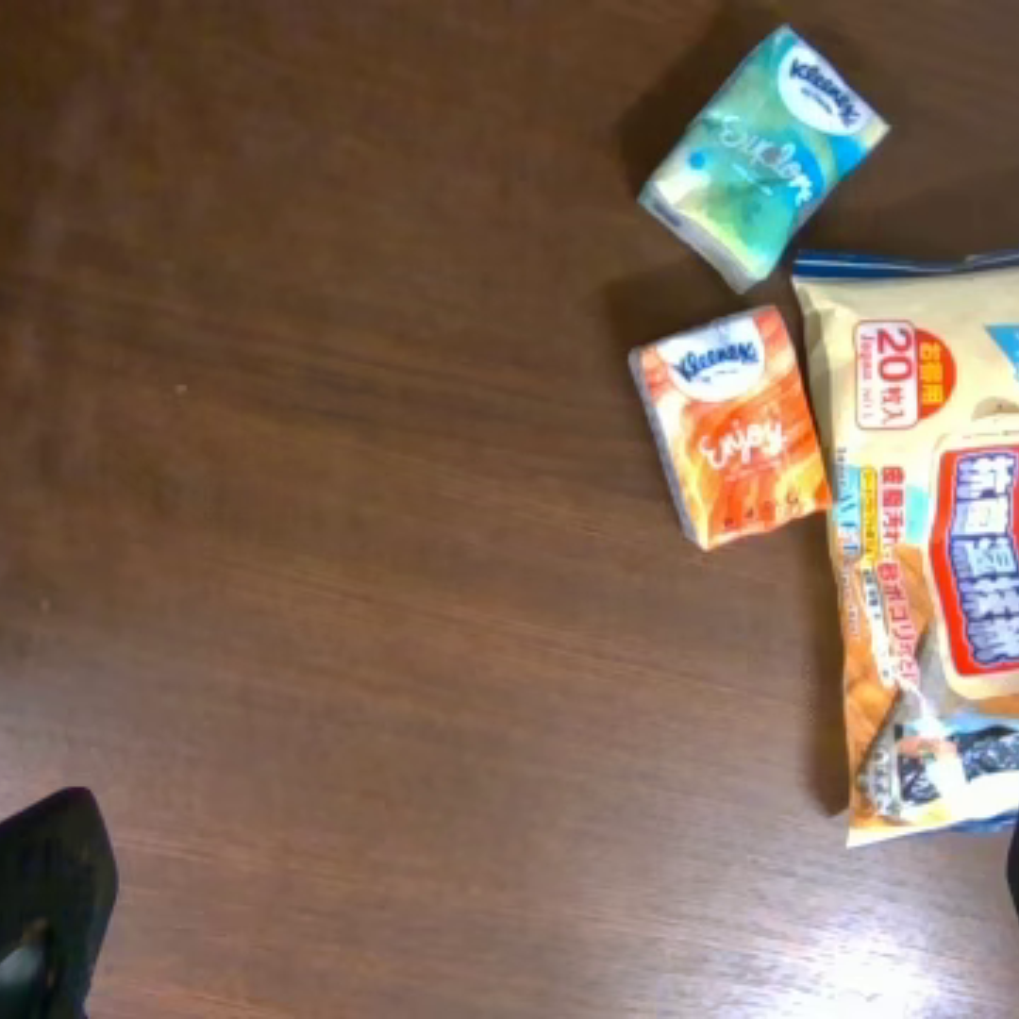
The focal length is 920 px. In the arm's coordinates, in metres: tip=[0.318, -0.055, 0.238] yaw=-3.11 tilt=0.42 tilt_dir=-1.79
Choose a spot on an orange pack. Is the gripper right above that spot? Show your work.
Orange pack: at (720, 383)
Where the gripper would land: (492, 564)
Gap right in the image ≈ 0.075 m
Gap up in the image ≈ 0.066 m
Image right, in the arm's axes = (cos(yaw), sin(yaw)) = (cos(-3.11), sin(-3.11)) = (-1.000, -0.032)
Image up, in the arm's axes = (-sin(yaw), cos(yaw)) = (0.032, -1.000)
Move = gap right · image right + gap up · image up = 0.075 · (-1.000, -0.032) + 0.066 · (0.032, -1.000) = (-0.073, -0.068) m
Target = tip + move = (0.318, -0.055) + (-0.073, -0.068) = (0.245, -0.123) m
Distance to move = √((-0.073)² + (-0.068)²) = 0.100 m
Lined up (within 0.02 m)? 0.100 ≥ 0.02, so no
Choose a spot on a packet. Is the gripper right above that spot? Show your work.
Packet: at (983, 358)
Where the gripper would land: (492, 564)
Gap right in the image ≈ 0.169 m
Gap up in the image ≈ 0.077 m
Image right, in the arm's axes = (cos(yaw), sin(yaw)) = (cos(-3.11), sin(-3.11)) = (-1.000, -0.032)
Image up, in the arm's axes = (-sin(yaw), cos(yaw)) = (0.032, -1.000)
Move = gap right · image right + gap up · image up = 0.169 · (-1.000, -0.032) + 0.077 · (0.032, -1.000) = (-0.167, -0.082) m
Target = tip + move = (0.318, -0.055) + (-0.167, -0.082) = (0.151, -0.137) m
Distance to move = √((-0.167)² + (-0.082)²) = 0.186 m
Lined up (within 0.02 m)? 0.186 ≥ 0.02, so no
